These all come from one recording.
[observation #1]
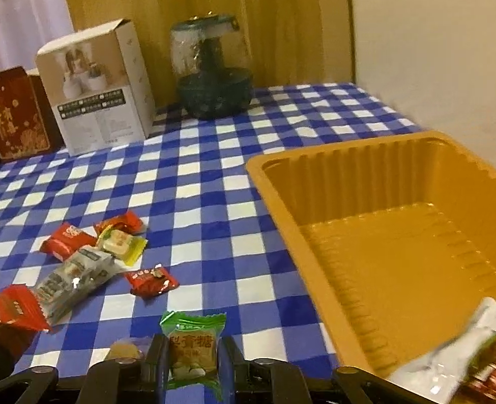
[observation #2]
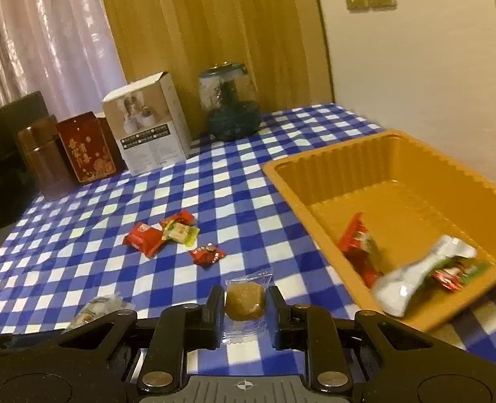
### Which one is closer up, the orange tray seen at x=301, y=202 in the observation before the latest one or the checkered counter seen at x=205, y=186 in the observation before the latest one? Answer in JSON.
{"value": "orange tray"}

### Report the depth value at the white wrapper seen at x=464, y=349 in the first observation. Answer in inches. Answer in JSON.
{"value_in": 7.3}

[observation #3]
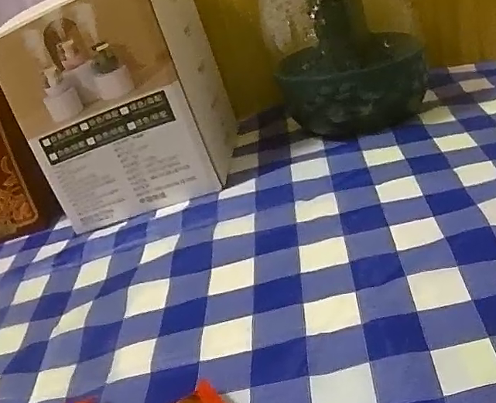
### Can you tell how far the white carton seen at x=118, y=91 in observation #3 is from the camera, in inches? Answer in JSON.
{"value_in": 16.3}

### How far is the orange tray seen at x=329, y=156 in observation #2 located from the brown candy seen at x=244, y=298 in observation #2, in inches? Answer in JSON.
{"value_in": 11.3}

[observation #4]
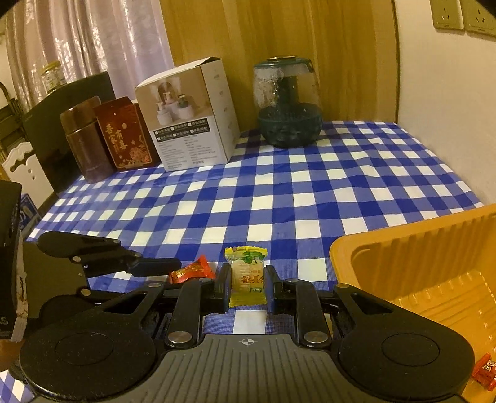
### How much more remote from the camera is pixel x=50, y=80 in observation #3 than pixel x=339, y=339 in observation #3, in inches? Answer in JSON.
{"value_in": 5.9}

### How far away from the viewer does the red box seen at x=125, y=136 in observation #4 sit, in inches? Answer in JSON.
{"value_in": 16.6}

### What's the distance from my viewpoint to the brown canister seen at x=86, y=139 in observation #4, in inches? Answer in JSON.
{"value_in": 16.3}

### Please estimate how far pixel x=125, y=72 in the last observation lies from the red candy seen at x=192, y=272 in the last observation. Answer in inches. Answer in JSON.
{"value_in": 59.8}

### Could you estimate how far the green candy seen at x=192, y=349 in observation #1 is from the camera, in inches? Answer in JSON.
{"value_in": 4.9}

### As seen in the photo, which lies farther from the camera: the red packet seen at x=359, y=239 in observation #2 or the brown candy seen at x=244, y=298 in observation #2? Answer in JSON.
{"value": "red packet"}

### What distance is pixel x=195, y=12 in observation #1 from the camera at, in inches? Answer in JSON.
{"value_in": 24.2}

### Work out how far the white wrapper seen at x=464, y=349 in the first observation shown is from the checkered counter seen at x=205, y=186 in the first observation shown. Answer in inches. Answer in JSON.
{"value_in": 12.5}

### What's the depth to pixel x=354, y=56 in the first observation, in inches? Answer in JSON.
{"value_in": 27.7}

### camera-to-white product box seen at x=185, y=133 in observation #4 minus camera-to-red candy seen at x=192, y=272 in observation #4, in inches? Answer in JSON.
{"value_in": 6.5}

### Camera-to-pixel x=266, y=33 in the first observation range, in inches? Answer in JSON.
{"value_in": 25.9}

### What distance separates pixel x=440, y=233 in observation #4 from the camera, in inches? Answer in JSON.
{"value_in": 5.3}

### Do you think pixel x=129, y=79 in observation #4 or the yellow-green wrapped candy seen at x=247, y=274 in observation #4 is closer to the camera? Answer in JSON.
{"value": "yellow-green wrapped candy seen at x=247, y=274 in observation #4"}

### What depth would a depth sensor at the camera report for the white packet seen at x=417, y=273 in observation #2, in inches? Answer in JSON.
{"value_in": 8.7}

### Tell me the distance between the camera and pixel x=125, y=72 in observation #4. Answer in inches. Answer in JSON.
{"value_in": 44.6}

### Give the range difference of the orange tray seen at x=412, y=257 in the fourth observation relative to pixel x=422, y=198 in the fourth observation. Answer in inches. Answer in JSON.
{"value_in": -4.2}

